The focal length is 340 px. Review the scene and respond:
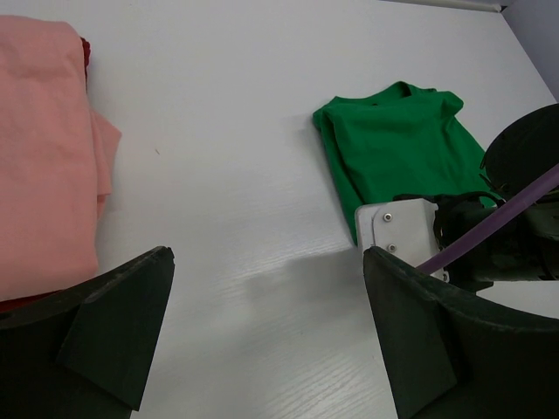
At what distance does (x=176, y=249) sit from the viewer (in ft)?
1.026

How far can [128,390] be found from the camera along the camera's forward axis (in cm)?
10.5

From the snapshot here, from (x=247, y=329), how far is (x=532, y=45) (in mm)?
906

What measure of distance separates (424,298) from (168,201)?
0.282 metres

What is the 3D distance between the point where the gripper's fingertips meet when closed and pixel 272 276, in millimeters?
194

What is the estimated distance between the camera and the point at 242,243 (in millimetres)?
339

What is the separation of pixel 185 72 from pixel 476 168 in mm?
415

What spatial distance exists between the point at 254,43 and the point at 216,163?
0.627 feet

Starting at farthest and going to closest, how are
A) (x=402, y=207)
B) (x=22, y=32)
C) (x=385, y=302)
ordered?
(x=22, y=32) → (x=402, y=207) → (x=385, y=302)

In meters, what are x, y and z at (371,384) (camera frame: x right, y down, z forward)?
(0.089, 0.168, 0.335)

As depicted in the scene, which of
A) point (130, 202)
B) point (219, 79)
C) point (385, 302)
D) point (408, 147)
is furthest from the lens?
point (408, 147)

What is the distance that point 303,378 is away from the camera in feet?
1.027

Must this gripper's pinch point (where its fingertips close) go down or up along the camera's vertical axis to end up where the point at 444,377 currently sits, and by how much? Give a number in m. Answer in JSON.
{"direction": "down", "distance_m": 0.021}

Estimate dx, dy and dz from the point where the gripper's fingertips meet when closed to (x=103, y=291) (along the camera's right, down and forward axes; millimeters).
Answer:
(-43, 5, -57)

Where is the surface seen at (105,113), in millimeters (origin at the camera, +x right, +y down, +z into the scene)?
(-174, -100, 333)

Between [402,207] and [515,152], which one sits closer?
[515,152]

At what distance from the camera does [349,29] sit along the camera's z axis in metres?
0.528

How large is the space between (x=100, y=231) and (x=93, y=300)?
0.234 meters

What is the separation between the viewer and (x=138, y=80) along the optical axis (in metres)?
0.360

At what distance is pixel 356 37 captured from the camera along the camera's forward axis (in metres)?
0.526

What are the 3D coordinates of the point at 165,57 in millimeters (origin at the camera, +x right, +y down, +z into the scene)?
(-131, -178, 383)

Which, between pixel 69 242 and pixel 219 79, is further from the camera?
pixel 219 79

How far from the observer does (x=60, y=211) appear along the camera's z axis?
235 millimetres

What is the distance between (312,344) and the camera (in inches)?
12.90

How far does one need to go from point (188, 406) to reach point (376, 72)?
0.492 m

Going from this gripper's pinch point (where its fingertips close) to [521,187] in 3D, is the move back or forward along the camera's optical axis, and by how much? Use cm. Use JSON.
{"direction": "forward", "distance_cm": 2.0}

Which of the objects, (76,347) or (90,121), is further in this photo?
(90,121)
